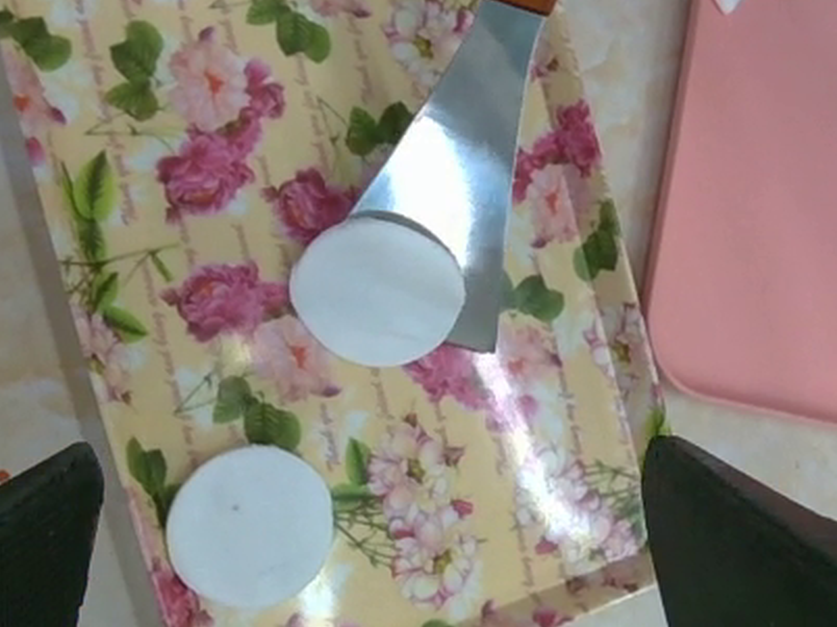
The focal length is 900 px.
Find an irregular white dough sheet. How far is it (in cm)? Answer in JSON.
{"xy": [377, 286], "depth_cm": 28.2}
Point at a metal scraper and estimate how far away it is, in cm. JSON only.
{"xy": [438, 188], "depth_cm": 30.0}
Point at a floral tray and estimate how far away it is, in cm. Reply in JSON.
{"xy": [230, 40], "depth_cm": 34.2}
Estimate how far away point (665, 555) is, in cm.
13.4
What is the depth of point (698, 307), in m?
0.394
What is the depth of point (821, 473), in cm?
41.1
